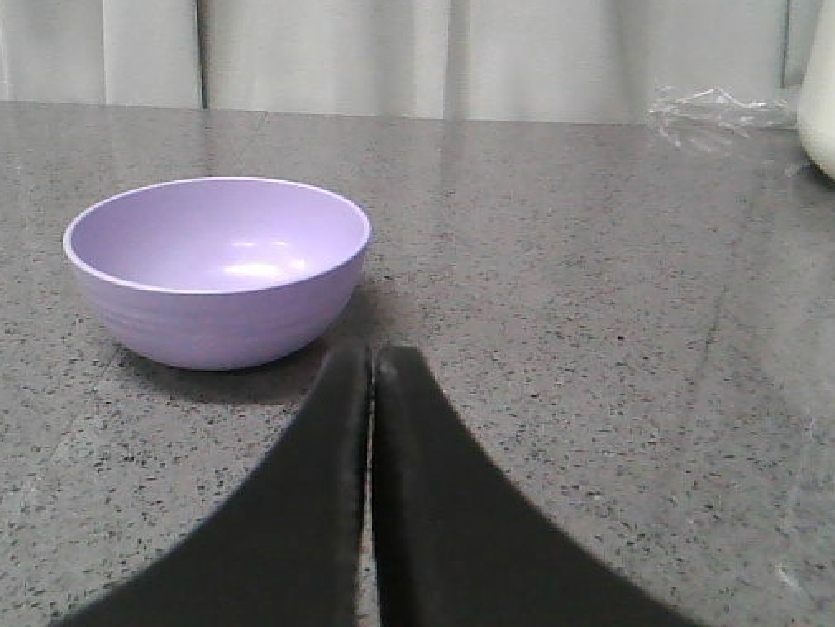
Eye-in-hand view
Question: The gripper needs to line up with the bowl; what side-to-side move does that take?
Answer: left 82 millimeters

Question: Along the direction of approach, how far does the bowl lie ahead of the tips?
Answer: 272 millimeters

